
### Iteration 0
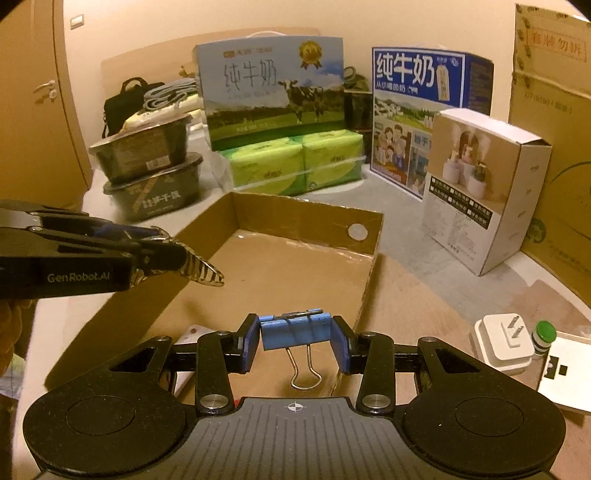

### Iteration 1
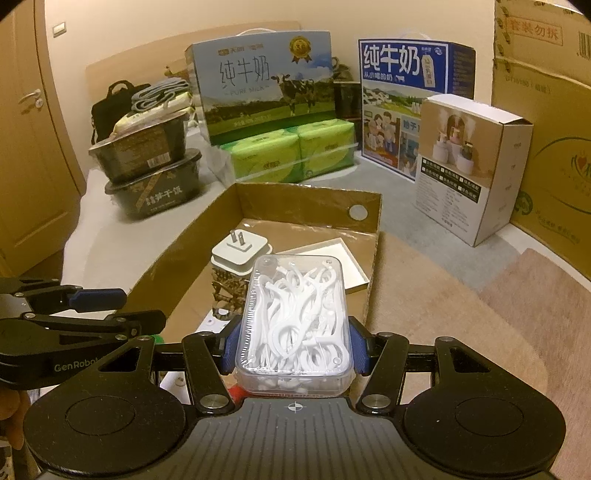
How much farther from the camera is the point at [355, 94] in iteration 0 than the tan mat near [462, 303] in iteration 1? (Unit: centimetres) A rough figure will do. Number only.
24
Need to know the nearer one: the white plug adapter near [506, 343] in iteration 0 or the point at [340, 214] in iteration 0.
white plug adapter near [506, 343] in iteration 0
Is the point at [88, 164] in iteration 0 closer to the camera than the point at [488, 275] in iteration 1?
No.
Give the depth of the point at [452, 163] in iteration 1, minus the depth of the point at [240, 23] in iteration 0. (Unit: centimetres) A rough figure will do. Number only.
-84
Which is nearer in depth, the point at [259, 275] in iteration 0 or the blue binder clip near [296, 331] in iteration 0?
blue binder clip near [296, 331] in iteration 0
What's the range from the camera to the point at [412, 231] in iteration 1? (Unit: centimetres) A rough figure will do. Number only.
37
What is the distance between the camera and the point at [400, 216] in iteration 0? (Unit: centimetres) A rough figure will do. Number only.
42
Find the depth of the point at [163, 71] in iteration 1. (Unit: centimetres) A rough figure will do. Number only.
109
